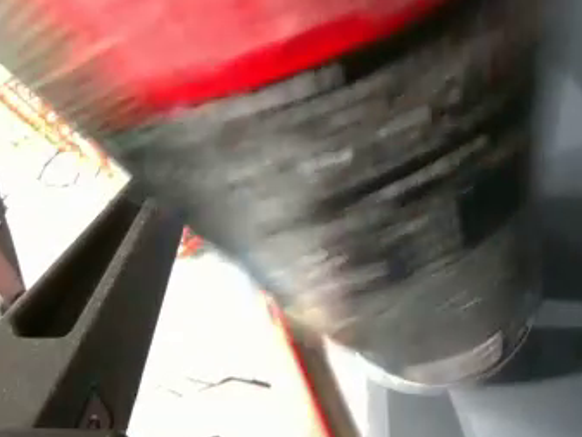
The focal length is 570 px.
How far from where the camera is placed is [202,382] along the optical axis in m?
0.947

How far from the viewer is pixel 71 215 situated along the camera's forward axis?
1355 millimetres

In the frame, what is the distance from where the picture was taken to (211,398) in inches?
36.58

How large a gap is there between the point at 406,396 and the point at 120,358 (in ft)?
0.388

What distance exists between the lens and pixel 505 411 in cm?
17.3

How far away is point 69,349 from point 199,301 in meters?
0.976

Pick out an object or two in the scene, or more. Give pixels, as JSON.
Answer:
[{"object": "can", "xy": [377, 221]}]

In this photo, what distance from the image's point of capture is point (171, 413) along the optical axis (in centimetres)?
94.4

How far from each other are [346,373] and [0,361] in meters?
0.130

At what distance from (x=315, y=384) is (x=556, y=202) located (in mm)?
106

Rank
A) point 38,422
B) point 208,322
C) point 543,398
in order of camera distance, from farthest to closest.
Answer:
point 208,322, point 543,398, point 38,422

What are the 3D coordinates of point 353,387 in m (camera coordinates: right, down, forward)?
(0.021, 0.056, 0.189)

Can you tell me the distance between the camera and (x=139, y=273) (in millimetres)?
98

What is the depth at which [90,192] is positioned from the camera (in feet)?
4.474

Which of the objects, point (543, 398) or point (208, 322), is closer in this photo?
point (543, 398)

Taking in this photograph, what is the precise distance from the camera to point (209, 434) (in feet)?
2.965

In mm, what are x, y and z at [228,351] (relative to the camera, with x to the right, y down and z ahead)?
(-96, 217, 963)

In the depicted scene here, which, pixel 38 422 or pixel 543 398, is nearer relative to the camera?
pixel 38 422
